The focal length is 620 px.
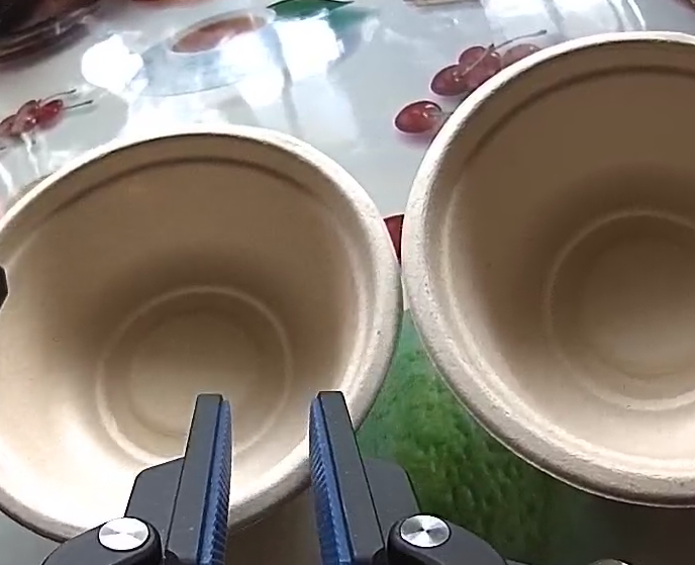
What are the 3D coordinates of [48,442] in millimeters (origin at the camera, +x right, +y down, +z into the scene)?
(-87, 49, 165)

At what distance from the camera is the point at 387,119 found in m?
0.242

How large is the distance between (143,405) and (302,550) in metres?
0.067

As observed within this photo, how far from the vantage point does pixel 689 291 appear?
16.8cm

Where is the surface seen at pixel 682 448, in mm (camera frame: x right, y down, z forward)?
(85, 42, 136)

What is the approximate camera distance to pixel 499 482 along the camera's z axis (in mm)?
162

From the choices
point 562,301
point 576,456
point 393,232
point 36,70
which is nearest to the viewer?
point 576,456

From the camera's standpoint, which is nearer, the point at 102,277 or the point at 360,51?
the point at 102,277

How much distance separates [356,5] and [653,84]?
0.567 ft

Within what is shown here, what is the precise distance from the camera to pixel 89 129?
284 mm

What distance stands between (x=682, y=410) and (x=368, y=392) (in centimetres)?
9.0

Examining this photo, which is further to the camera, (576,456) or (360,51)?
(360,51)

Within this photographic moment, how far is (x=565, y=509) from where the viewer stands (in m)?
0.153

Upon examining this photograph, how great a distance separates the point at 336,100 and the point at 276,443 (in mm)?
147

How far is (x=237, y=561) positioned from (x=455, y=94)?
0.188 meters

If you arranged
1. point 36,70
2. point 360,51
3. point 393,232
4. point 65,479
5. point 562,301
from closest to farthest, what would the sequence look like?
point 65,479 < point 562,301 < point 393,232 < point 360,51 < point 36,70

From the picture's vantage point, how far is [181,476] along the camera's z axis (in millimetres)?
93

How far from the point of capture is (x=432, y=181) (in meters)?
0.158

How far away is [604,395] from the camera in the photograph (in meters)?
0.164

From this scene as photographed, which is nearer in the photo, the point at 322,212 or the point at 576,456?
the point at 576,456

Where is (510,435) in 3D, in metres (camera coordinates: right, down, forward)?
(0.033, 0.030, 0.119)

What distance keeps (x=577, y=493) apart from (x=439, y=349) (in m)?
0.064

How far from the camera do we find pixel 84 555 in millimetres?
71
